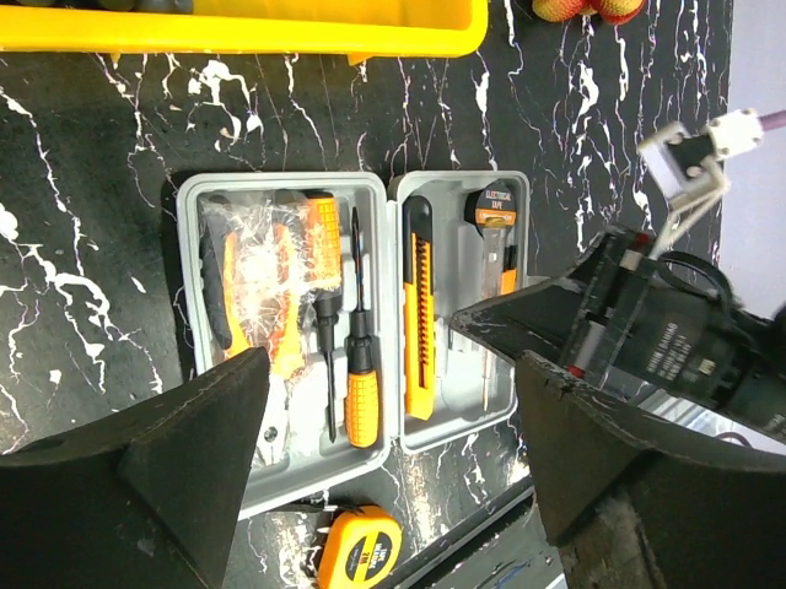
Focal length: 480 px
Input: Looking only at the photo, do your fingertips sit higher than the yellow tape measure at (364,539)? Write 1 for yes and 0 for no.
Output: 1.
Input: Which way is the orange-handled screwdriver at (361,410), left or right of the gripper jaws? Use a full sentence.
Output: For alignment with the orange-handled screwdriver at (361,410), the direction of travel is left.
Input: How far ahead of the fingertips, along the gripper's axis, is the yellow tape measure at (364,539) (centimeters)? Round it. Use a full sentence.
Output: Looking down the gripper's axis, the fingertips are behind the yellow tape measure at (364,539) by 1 cm.
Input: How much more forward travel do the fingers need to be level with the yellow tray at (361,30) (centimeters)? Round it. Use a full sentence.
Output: Ignoring sideways offset, the yellow tray at (361,30) is ahead of the fingertips along the tool axis by 16 cm.
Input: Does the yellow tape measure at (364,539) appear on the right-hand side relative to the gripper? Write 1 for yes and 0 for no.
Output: 0
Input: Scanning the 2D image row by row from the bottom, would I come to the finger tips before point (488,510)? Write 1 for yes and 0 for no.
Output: 0.
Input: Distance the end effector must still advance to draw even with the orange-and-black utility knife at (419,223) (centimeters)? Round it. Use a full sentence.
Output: Along where the gripper points, the separation between its tips and the orange-and-black utility knife at (419,223) is 16 cm.
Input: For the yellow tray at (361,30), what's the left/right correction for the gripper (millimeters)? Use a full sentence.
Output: The side offset from the fingertips to the yellow tray at (361,30) works out to 15 mm to the left.
